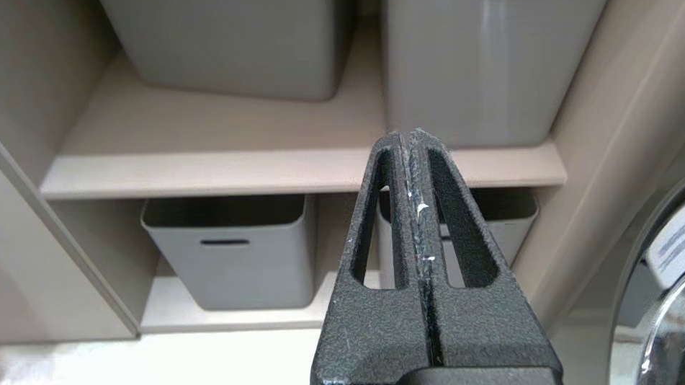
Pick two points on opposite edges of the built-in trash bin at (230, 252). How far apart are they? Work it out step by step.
Physical span ~ 24.4 cm
Edges: (163, 254), (313, 251)
Span in pixels = sqrt((313 - 163)**2 + (254 - 251)**2) = 150 px
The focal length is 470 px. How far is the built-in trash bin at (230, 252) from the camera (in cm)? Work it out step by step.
Depth = focal length * physical span / span in pixels = 470 * 24.4 / 150 = 76.5 cm
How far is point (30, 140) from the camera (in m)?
0.601
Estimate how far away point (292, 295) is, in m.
0.891
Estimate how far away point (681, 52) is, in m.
0.436
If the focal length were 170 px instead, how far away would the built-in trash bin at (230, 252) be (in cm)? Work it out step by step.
Depth = focal length * physical span / span in pixels = 170 * 24.4 / 150 = 27.7 cm
